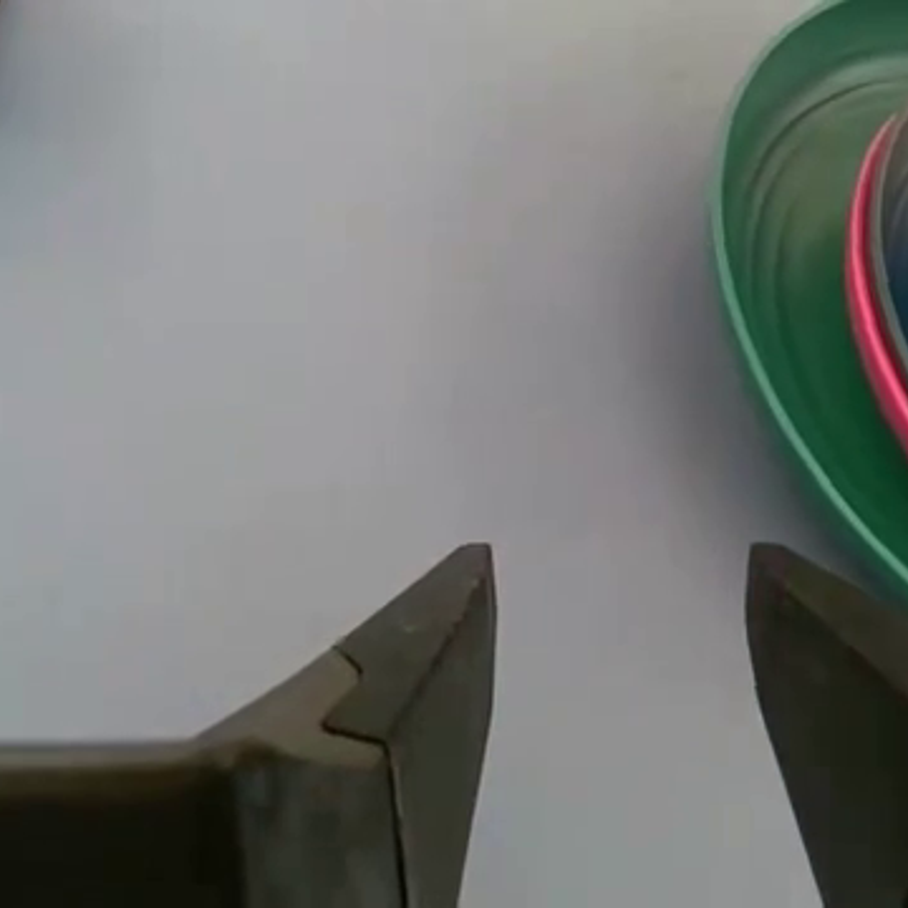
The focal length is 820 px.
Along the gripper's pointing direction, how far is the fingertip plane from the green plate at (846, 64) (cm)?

20 cm

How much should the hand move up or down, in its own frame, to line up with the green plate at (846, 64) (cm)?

8 cm up

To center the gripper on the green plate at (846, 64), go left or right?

right

